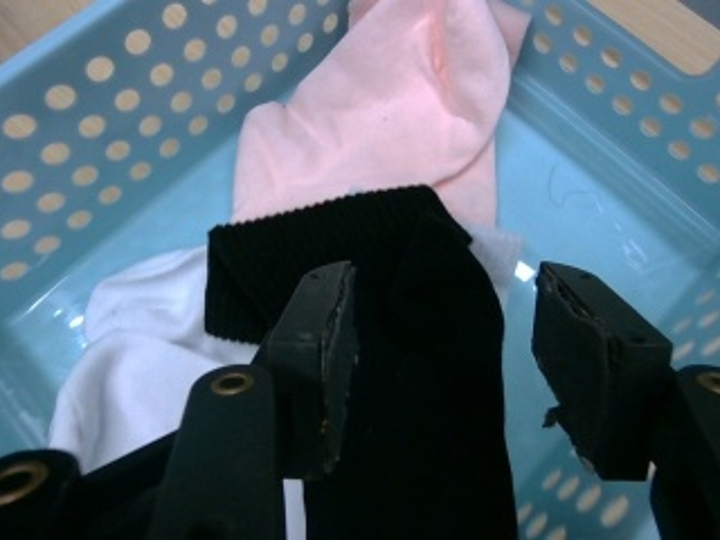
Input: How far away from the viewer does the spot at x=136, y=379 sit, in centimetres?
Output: 19.0
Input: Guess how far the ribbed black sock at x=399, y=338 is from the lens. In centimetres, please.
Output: 15.3
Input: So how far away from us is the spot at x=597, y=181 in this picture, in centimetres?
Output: 20.9
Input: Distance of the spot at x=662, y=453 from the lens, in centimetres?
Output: 6.5
